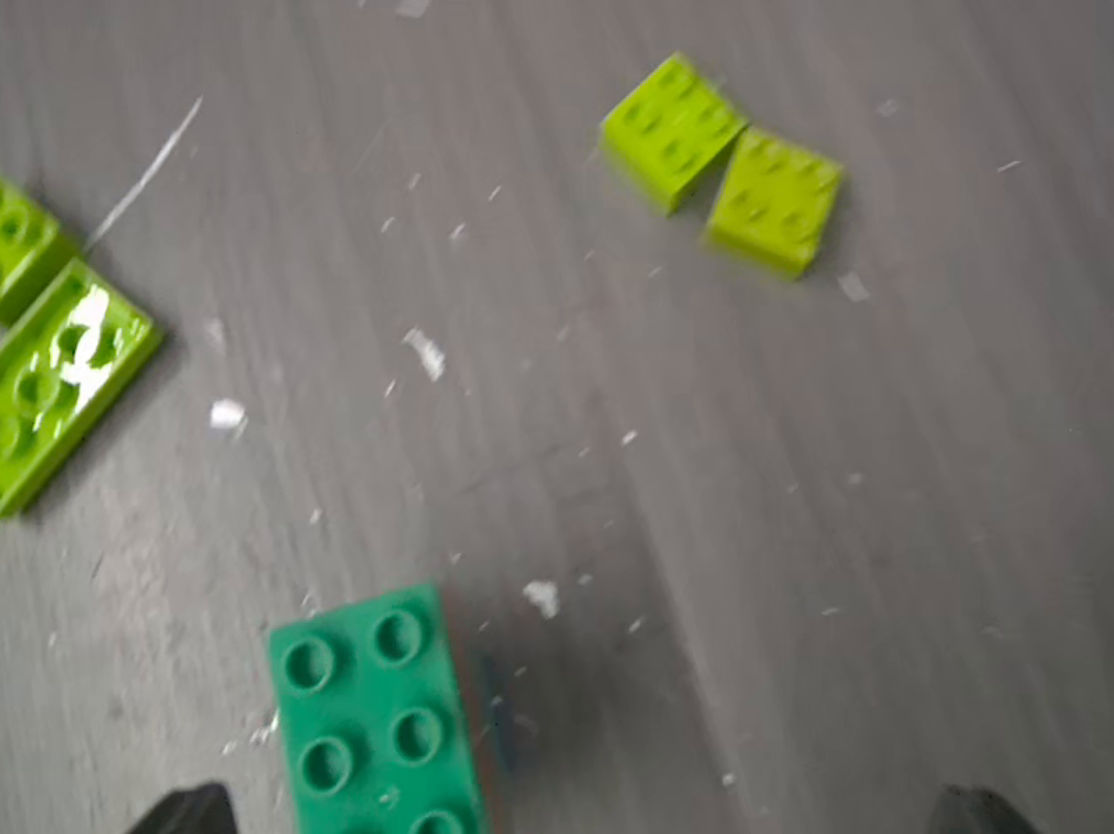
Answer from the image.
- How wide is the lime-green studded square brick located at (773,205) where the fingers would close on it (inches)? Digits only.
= 1.3
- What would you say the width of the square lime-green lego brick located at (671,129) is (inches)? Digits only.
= 1.4
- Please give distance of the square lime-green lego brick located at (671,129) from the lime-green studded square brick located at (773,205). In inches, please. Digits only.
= 1.5
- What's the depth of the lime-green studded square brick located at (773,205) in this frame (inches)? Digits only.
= 10.9
